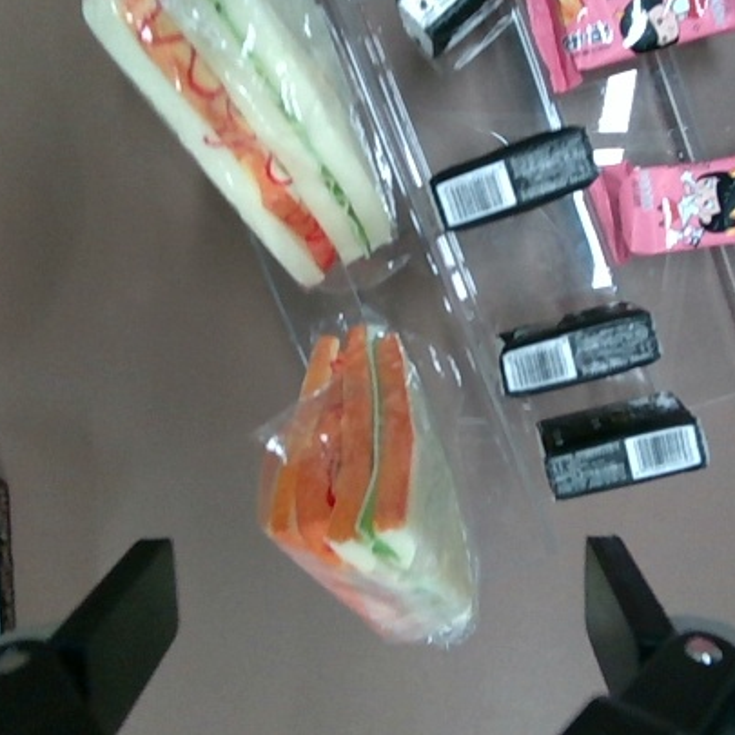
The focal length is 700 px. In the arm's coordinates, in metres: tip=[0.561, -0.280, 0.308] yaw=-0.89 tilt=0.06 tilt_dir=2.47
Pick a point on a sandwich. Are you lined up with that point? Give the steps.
Sandwich: pixel (369, 483)
Spot straight below the gripper: (447, 317)
Error right in the picture ≈ -0.016 m
Error up in the picture ≈ -0.018 m
Picture right, in the arm's axes = (cos(yaw), sin(yaw)) = (cos(-0.89), sin(-0.89)) = (0.629, -0.777)
Picture up, in the arm's axes = (-sin(yaw), cos(yaw)) = (0.777, 0.629)
Move = error right × picture right + error up × picture up = -0.016 × (0.629, -0.777) + (-0.018) × (0.777, 0.629) = (-0.024, 0.001) m
Target = tip + move = (0.561, -0.280) + (-0.024, 0.001) = (0.537, -0.279) m
Distance to move = √((-0.024)² + 0.001²) = 0.024 m
Lined up (within 0.02 m)? 0.024 ≥ 0.02, so no
